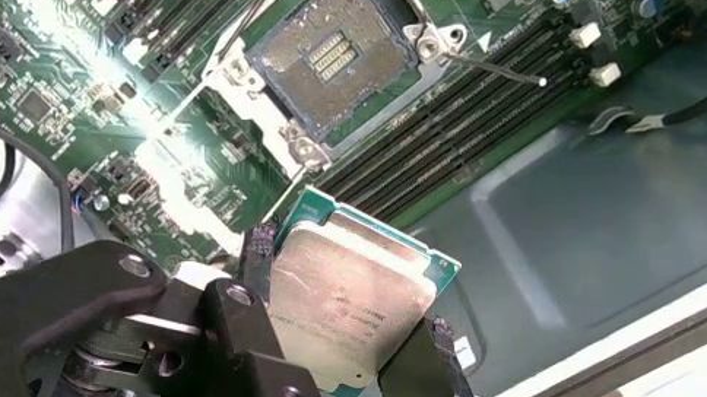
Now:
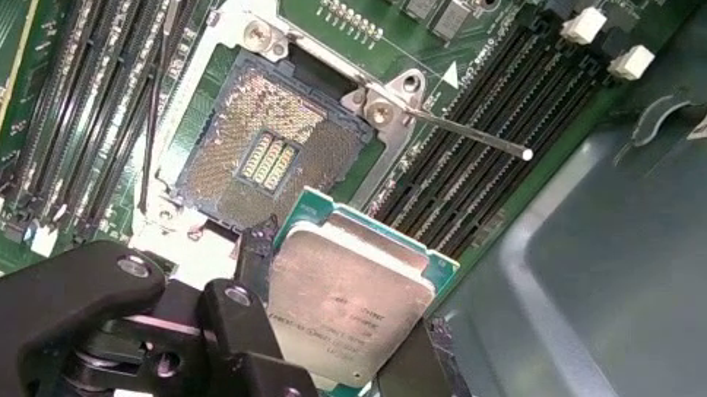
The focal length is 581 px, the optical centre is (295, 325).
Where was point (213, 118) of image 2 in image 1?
[306, 5]
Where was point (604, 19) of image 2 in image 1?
[599, 35]
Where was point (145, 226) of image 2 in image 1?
[217, 72]
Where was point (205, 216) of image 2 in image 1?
[267, 82]
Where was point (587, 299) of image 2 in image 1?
[532, 224]
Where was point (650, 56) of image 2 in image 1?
[618, 73]
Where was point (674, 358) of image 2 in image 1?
[584, 256]
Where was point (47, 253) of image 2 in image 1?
[135, 61]
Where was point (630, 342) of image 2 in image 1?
[557, 249]
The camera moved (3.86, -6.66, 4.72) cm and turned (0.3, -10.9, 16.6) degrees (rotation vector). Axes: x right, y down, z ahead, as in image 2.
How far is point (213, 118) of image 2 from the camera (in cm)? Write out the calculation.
In image 1: (306, 5)
Lens distortion: small
Corrected for the turn = (306, 5) rotated by (-0.3, 10.9, -16.6) degrees = (324, 1)
Disparity in y = 1 - 118 = -117 px
Pixels from centre = 1 - 325 = -324 px
Depth = (focal length * move down - pixels from centre * move ahead) / disparity = (581 * (-6.66) - (-324) * 4.72) / (-117) = (-3869.46 - (-1529.28)) / (-117) = -2340.18 / (-117) = 20.0 cm
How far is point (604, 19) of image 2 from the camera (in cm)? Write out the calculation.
In image 1: (599, 35)
Lens distortion: small
Corrected for the turn = (599, 35) rotated by (-0.3, 10.9, -16.6) degrees = (642, -94)
Disparity in y = -94 - 19 = -113 px
Pixels from centre = -94 - 325 = -419 px
Depth = (focal length * move down - pixels from centre * move ahead) / disparity = (581 * (-6.66) - (-419) * 4.72) / (-113) = (-3869.46 - (-1977.68)) / (-113) = -1891.78 / (-113) = 16.7 cm
